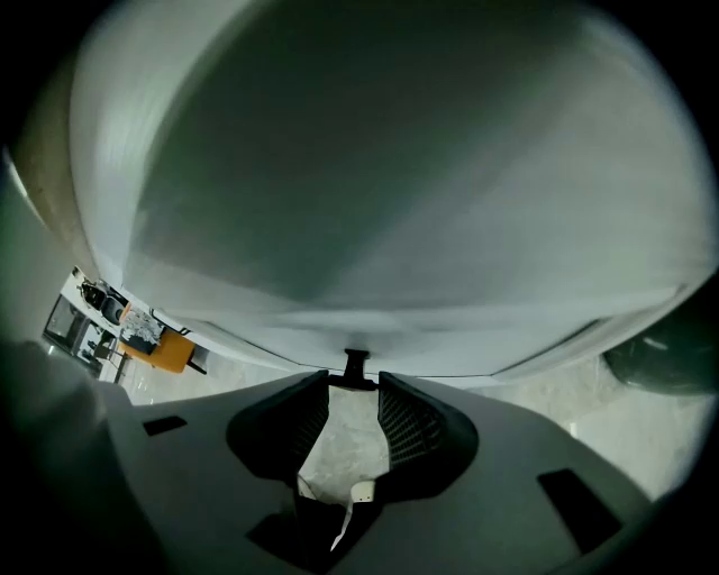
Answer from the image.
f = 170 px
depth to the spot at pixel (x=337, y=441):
18.1in.
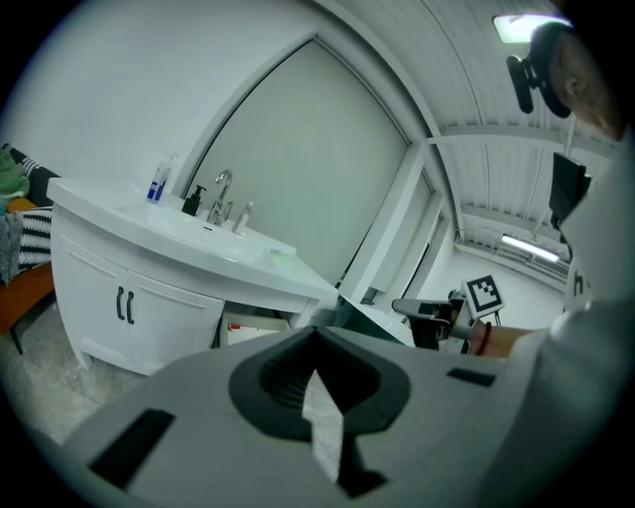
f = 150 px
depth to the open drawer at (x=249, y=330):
19.2in.
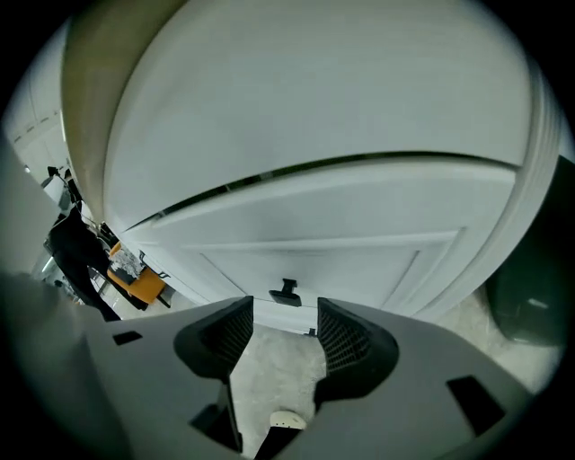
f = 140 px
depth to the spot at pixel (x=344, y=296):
5.1in.
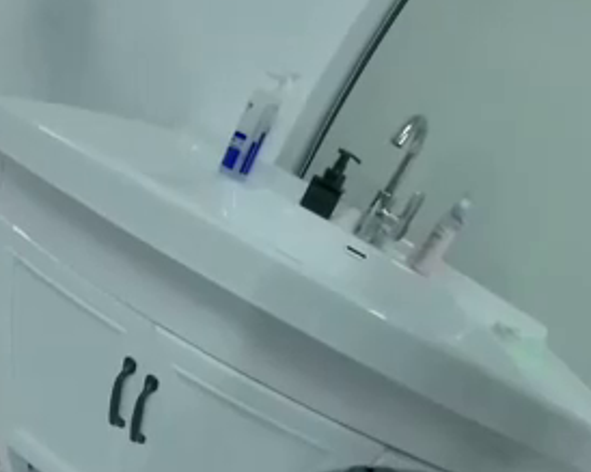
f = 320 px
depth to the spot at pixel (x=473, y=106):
31.5in.
